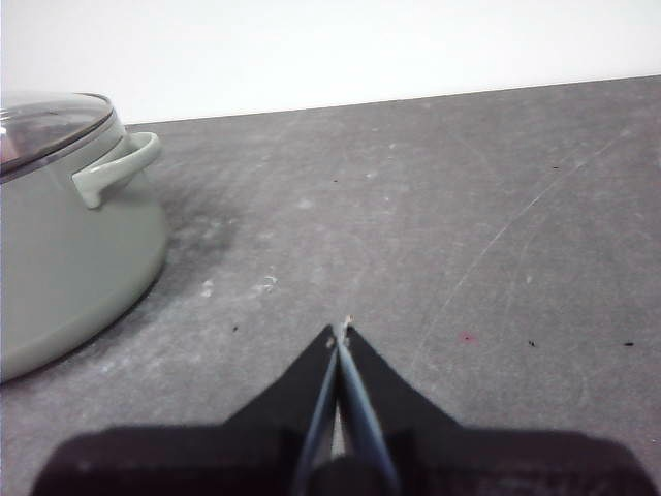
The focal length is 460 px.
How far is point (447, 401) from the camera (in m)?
0.253
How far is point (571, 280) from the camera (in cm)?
31.9
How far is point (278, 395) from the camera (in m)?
0.088
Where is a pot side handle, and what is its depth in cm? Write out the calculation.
Pixel: (97, 176)
Opposite edges: (81, 194), (158, 140)
Apparent span = sqrt((158 - 81)^2 + (194 - 140)^2) = 94 px
True span: about 6.1 cm
Distance = focal length * true span / apparent span = 460 * 6.1 / 94 = 29.9 cm
